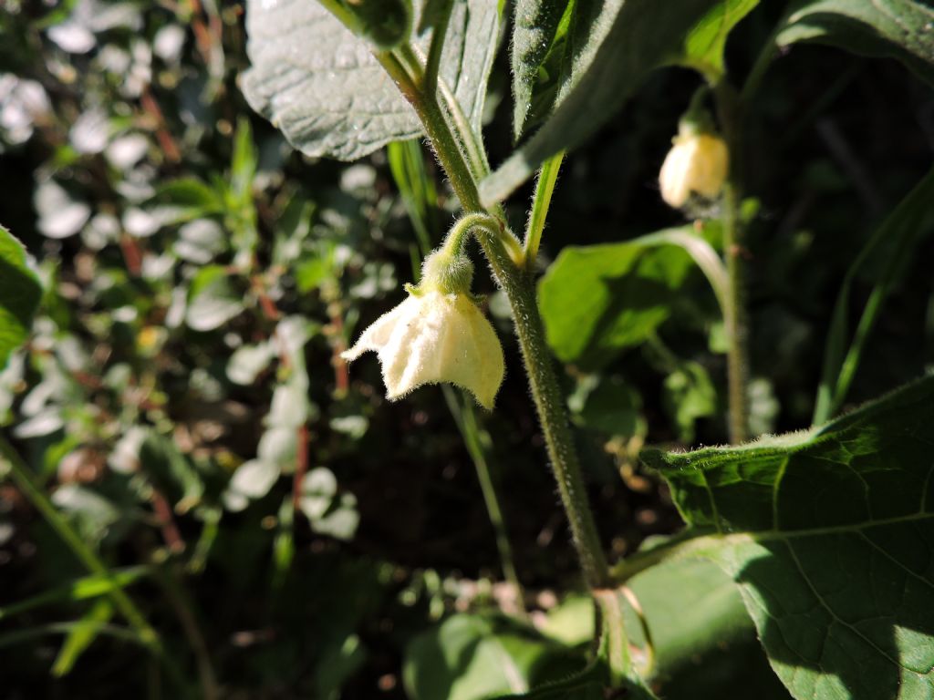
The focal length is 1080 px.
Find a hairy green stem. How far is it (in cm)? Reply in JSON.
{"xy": [522, 314], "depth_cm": 17.0}
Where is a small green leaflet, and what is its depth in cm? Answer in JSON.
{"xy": [617, 293], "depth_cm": 25.1}
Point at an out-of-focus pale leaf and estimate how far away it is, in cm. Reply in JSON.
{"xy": [212, 299], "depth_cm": 25.4}
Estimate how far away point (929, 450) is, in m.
0.161
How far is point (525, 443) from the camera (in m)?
0.281
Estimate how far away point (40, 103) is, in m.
0.316
